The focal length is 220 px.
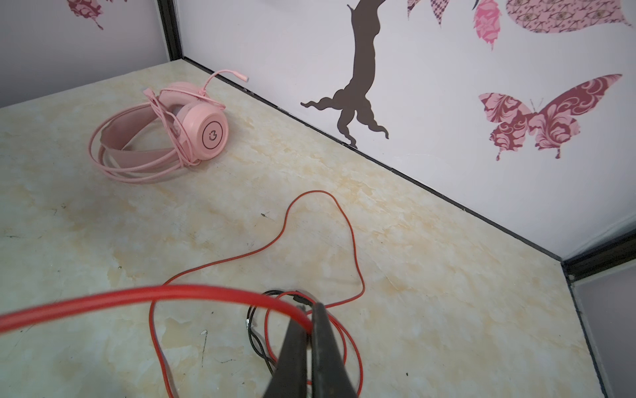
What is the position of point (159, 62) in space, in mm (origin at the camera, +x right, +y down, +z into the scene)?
(-470, -371, 706)

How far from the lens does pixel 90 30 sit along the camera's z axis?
0.538 meters

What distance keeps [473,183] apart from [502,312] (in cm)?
26.6

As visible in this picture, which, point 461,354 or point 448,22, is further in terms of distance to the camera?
point 448,22

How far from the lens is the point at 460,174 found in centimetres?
53.4

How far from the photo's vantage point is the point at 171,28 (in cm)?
67.4

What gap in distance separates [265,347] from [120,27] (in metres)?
0.792

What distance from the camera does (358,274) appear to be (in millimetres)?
365

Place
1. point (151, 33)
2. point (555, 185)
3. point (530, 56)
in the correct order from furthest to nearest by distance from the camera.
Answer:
point (151, 33) > point (555, 185) > point (530, 56)

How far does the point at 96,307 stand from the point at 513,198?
689 millimetres

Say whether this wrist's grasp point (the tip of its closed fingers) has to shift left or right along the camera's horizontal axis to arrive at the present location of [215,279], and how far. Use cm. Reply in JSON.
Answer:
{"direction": "left", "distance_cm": 13.1}

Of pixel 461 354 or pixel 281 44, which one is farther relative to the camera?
pixel 281 44

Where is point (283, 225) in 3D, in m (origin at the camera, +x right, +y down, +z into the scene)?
(-0.045, 0.061, 0.394)

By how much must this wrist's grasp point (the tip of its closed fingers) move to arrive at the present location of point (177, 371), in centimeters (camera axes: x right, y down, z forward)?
(-14.5, 14.0, 15.3)

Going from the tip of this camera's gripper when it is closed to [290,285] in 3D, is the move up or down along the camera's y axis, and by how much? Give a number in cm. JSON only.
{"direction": "down", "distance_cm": 8.4}

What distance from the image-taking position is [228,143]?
0.499m

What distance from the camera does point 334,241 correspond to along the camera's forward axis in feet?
1.299

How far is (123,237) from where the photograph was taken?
1.069 ft

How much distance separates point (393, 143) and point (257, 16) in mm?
453

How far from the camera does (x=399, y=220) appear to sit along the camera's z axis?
0.459 m

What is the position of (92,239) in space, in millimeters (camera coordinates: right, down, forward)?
(-305, 68, 315)

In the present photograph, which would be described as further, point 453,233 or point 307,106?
point 307,106

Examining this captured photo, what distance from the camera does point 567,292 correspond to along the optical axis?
431 mm

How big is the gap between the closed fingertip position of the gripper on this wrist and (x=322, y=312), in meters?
0.013

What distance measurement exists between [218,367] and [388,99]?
0.555 meters

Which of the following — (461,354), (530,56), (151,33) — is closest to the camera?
(461,354)

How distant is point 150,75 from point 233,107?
24.8 cm
